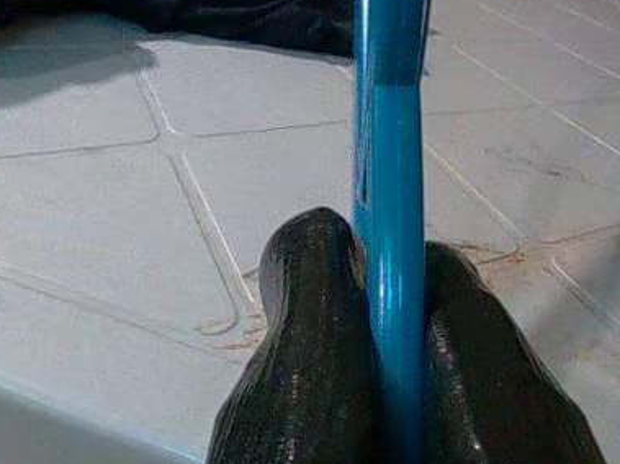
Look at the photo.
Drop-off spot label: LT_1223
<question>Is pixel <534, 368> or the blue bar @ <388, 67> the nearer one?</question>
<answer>Pixel <534, 368></answer>
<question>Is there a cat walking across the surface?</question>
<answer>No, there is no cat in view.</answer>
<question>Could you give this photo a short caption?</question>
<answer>Two black gripper fingers hold a shiny blue bar above a pale, grooved surface.</answer>
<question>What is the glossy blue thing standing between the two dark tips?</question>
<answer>A blue bar</answer>
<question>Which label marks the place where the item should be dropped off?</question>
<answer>The drop-off spot is labelled LT_1223.</answer>
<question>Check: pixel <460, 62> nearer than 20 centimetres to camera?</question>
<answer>No</answer>
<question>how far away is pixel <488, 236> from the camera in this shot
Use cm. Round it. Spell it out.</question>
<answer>Twenty-three centimetres</answer>
